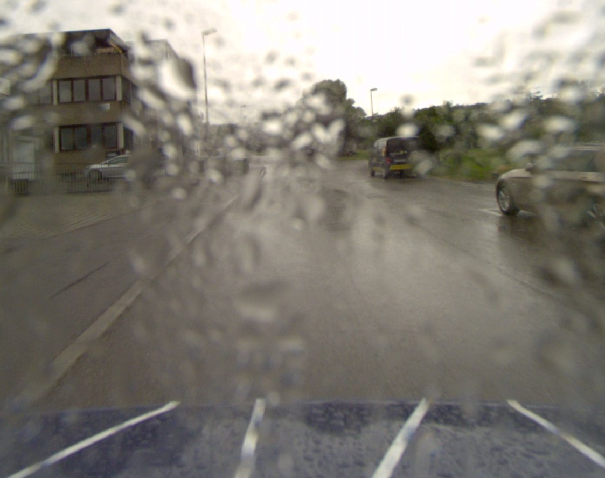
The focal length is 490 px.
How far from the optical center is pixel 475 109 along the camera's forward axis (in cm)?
2404

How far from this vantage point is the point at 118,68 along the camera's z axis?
30.7 metres

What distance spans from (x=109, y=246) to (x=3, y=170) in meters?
18.2

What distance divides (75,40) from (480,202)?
1180 inches

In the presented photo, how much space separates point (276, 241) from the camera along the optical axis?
29.6 feet

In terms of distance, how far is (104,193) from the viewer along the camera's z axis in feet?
65.8

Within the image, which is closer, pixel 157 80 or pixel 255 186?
pixel 255 186

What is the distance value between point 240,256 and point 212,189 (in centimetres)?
1330

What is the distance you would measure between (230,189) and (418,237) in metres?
13.0

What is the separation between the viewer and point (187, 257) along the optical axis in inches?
317

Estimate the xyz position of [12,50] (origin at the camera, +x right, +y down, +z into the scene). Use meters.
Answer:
(-21.71, -13.80, 32.90)

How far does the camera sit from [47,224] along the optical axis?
1186 centimetres

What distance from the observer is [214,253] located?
27.4 ft

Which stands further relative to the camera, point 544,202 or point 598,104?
point 598,104

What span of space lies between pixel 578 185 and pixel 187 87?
138 feet

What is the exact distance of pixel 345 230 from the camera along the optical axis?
9.85 meters

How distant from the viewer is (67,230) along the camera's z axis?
36.1ft

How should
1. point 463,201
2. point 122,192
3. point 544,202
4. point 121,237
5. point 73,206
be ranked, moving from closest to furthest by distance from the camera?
point 544,202, point 121,237, point 463,201, point 73,206, point 122,192

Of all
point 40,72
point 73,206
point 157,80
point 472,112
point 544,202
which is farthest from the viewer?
point 157,80

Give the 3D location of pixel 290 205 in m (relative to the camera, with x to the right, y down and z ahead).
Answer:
(-0.44, -1.00, 14.16)

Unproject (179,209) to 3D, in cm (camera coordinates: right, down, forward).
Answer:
(-376, -91, 1449)

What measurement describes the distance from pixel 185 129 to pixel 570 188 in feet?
122
